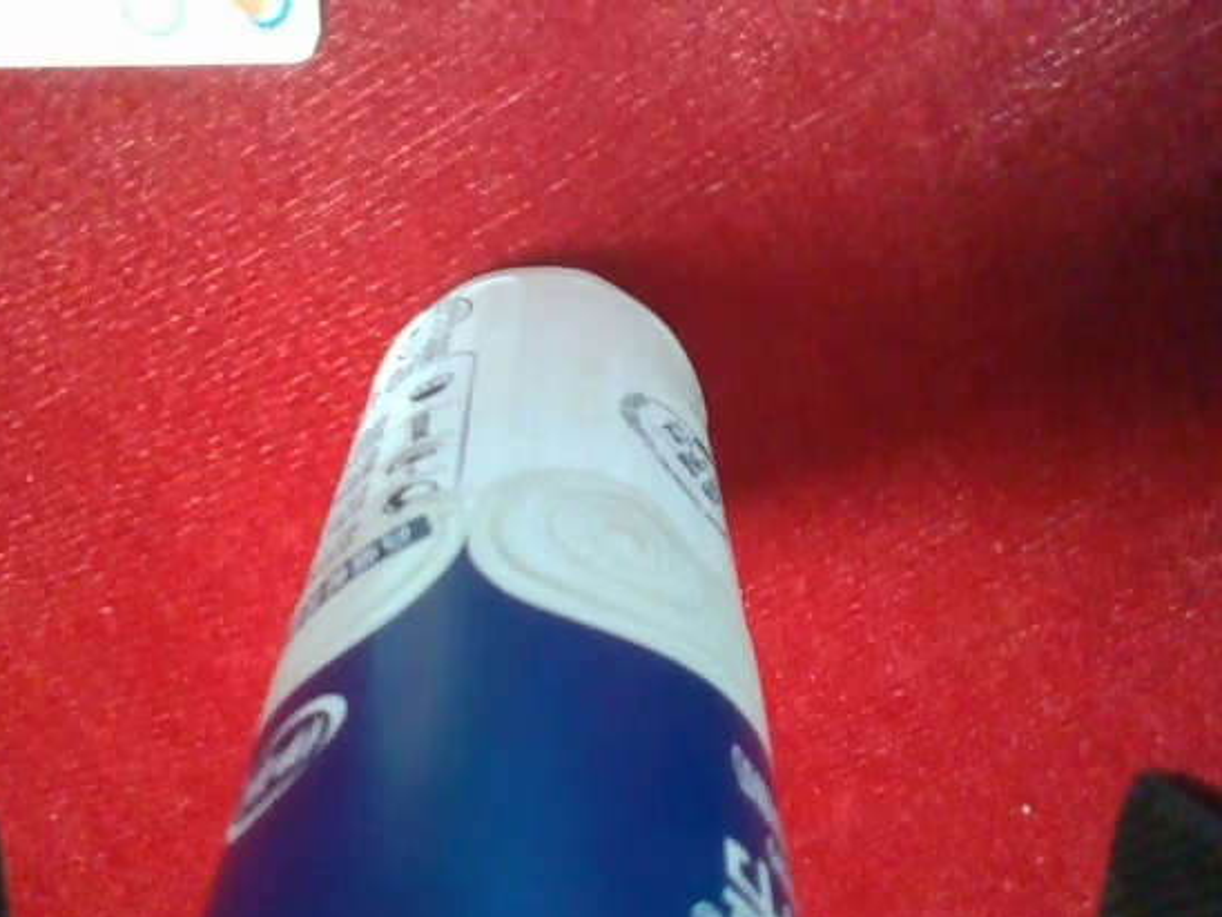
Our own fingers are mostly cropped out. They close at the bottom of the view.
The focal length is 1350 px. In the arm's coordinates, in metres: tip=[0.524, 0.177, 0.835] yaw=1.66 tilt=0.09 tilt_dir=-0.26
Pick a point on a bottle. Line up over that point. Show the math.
Bottle: pixel (505, 853)
Spot straight below the gripper: (557, 427)
Gap right in the picture ~ -0.004 m
Gap up in the picture ~ 0.023 m (measured parallel to the ground, though from here the point appears below the landing spot)
Picture right, in the arm's axes = (cos(yaw), sin(yaw)) = (cos(1.66), sin(1.66)) = (-0.089, 0.996)
Picture up, in the arm's axes = (-sin(yaw), cos(yaw)) = (-0.996, -0.089)
Move = gap right * picture right + gap up * picture up = -0.004 * (-0.089, 0.996) + 0.023 * (-0.996, -0.089) = (-0.023, -0.006) m
Target = tip + move = (0.524, 0.177) + (-0.023, -0.006) = (0.501, 0.171) m
Length of the move = sqrt((-0.023)**2 + (-0.006)**2) = 0.024 m
Lined up before the move (within 0.02 m)? 0.024 >= 0.02, so no
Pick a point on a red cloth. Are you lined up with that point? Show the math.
Red cloth: pixel (103, 300)
Spot straight below the gripper: (557, 427)
Gap right in the picture ~ -0.070 m
Gap up in the picture ~ 0.020 m
Picture right, in the arm's axes = (cos(yaw), sin(yaw)) = (cos(1.66), sin(1.66)) = (-0.089, 0.996)
Picture up, in the arm's axes = (-sin(yaw), cos(yaw)) = (-0.996, -0.089)
Move = gap right * picture right + gap up * picture up = -0.070 * (-0.089, 0.996) + 0.020 * (-0.996, -0.089) = (-0.014, -0.072) m
Target = tip + move = (0.524, 0.177) + (-0.014, -0.072) = (0.510, 0.105) m
Length of the move = sqrt((-0.014)**2 + (-0.072)**2) = 0.073 m
Lined up (within 0.02 m)? 0.073 >= 0.02, so no
